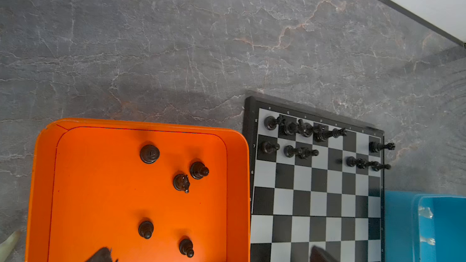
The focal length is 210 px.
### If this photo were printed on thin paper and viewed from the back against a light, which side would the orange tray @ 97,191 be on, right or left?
right

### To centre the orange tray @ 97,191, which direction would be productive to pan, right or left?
left

